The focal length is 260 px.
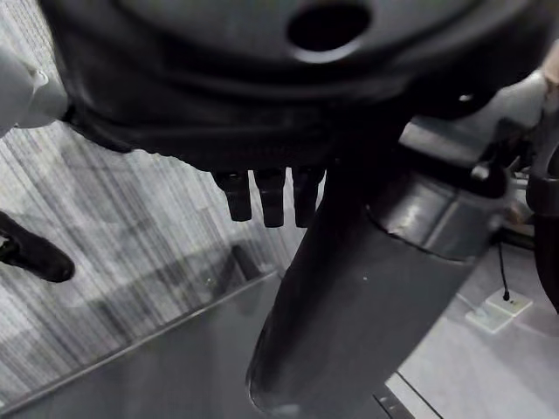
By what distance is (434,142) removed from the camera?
0.053m

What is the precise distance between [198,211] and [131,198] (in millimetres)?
145

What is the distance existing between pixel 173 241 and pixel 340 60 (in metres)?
0.672

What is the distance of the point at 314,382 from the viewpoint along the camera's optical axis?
86 mm

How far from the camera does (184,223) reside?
0.647 m

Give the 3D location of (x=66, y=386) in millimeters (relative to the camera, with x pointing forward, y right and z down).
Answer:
(336, -288, 212)

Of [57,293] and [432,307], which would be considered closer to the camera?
[432,307]

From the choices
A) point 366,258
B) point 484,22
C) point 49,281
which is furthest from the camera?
point 49,281

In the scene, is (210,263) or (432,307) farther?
(210,263)

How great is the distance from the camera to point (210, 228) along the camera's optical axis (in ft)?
2.217

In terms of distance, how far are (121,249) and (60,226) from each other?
0.120 metres

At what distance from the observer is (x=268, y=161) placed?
8.0cm

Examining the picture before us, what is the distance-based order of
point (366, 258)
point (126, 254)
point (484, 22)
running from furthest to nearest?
point (126, 254) > point (366, 258) > point (484, 22)

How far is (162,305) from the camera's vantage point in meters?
0.669

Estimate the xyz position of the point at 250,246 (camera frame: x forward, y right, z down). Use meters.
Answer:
(0.733, -0.113, 0.070)

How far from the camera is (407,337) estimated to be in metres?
0.073

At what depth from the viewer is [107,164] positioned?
0.553 m

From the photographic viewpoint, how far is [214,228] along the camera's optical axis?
0.680 metres

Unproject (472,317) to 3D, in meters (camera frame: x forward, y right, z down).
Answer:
(0.756, 0.525, 0.275)

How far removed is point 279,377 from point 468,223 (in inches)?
3.08

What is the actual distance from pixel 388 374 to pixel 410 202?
2.32 inches

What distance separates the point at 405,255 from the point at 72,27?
0.074 metres

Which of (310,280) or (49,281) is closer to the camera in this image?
(310,280)
